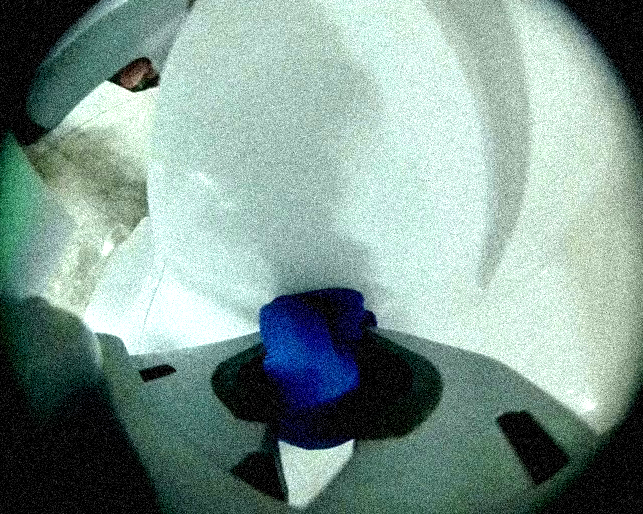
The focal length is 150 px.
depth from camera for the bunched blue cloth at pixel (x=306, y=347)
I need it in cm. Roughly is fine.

6 cm

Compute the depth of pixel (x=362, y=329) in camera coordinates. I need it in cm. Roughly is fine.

9 cm

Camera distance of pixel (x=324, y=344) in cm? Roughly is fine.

7 cm

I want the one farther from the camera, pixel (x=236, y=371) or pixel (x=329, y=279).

pixel (x=329, y=279)

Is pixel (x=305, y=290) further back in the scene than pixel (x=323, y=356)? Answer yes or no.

yes

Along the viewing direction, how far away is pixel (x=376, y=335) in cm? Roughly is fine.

8 cm

